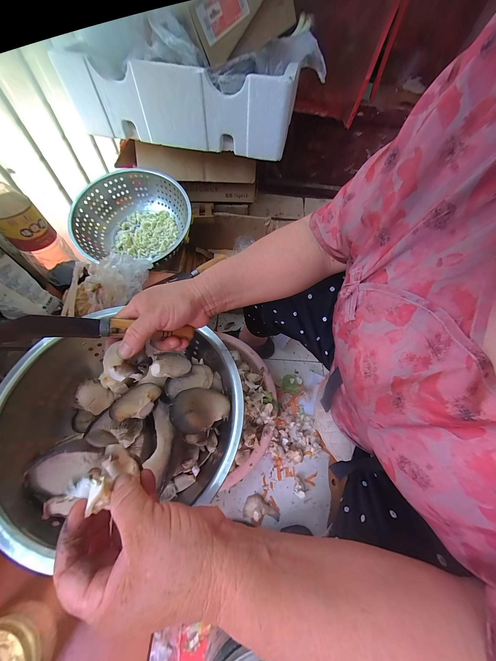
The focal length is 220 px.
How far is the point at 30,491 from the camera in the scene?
311mm

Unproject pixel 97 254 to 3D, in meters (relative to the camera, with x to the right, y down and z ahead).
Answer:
(-0.445, -0.226, 0.657)

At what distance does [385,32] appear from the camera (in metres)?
0.816

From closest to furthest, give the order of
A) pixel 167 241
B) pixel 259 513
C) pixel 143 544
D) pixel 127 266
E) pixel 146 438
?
pixel 143 544 < pixel 146 438 < pixel 127 266 < pixel 259 513 < pixel 167 241

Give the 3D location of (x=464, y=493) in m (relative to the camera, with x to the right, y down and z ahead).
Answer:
(0.157, 0.118, 0.161)

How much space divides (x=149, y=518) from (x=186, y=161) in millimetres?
825

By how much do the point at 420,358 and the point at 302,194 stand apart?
1316mm

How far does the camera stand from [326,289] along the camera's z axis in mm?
389

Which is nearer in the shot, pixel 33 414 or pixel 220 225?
pixel 33 414

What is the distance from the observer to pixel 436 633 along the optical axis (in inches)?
5.55

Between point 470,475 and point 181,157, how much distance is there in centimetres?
87.0

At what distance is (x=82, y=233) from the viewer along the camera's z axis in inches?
25.63

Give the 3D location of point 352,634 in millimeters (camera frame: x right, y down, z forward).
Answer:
(65, 191, 139)

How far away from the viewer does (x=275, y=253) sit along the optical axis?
0.294 metres

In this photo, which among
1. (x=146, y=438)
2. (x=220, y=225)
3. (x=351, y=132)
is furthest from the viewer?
(x=351, y=132)

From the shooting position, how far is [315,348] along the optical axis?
46.2 centimetres

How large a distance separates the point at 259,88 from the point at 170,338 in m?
0.617

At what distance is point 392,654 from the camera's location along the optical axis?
5.29 inches

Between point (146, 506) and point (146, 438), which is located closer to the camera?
point (146, 506)

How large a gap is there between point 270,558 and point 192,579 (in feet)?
0.187

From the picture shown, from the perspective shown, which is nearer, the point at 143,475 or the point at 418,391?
the point at 418,391

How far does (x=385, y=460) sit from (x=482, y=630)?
10.1 centimetres

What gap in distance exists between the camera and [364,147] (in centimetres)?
107.8
